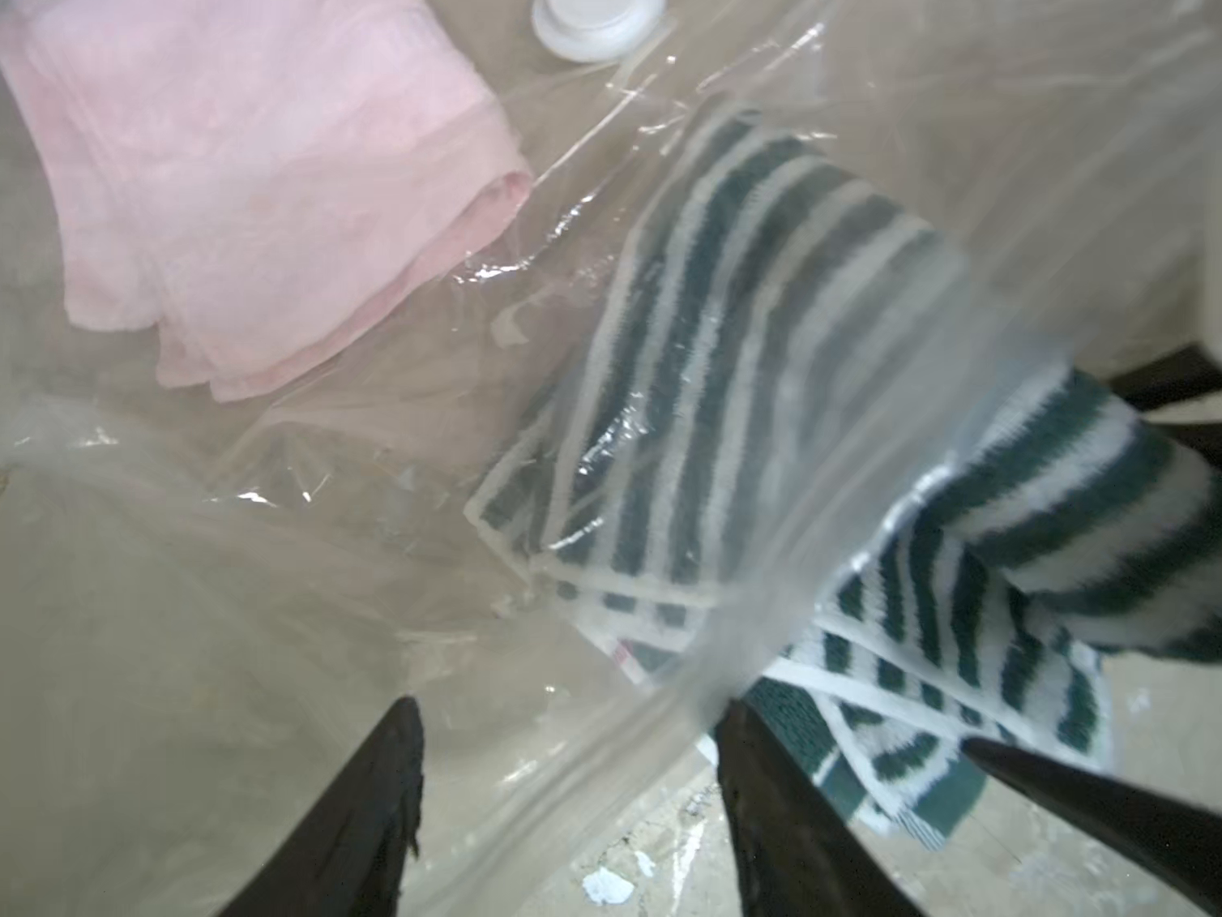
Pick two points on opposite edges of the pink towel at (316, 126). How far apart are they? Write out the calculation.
True span ~ 17.8 cm
Opposite edges: (54, 200), (481, 81)
Span in pixels = sqrt((481 - 54)**2 + (200 - 81)**2) = 443 px
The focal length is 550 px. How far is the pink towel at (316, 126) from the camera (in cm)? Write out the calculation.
Depth = focal length * true span / span in pixels = 550 * 17.8 / 443 = 22.1 cm
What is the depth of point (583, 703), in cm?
20.6
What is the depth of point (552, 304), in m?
0.226
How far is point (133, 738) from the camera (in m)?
0.217
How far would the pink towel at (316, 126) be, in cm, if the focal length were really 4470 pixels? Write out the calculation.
Depth = focal length * true span / span in pixels = 4470 * 17.8 / 443 = 179.6 cm
